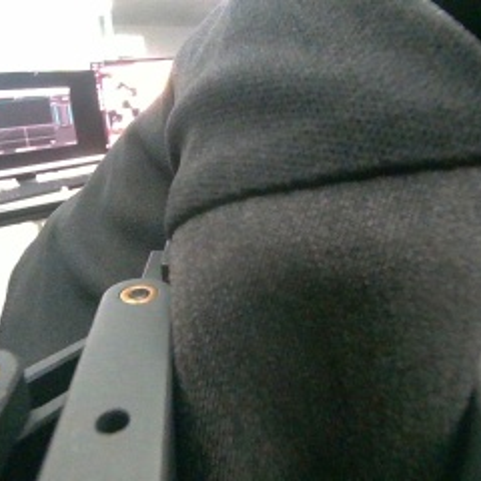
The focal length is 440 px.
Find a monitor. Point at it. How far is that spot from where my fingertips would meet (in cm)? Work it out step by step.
Where the fingertips would meet: pixel (261, 221), depth ≈ 10.8 cm
Monitor: pixel (11, 123), depth ≈ 158.1 cm
Forward = object depth − fingertip depth = 158.1 − 10.8 = 147.3 cm
Right of the fingertips ≈ -85.1 cm
Down from the fingertips ≈ -42.5 cm
Distance = √(forward² + right² + down²) = √(147.3² + (-85.1)² + (-42.5)²) = 175.3 cm
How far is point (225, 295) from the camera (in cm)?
6.0
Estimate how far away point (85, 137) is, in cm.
176.9
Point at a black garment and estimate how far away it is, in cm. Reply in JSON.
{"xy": [321, 155], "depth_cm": 5.5}
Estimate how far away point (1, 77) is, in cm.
152.7
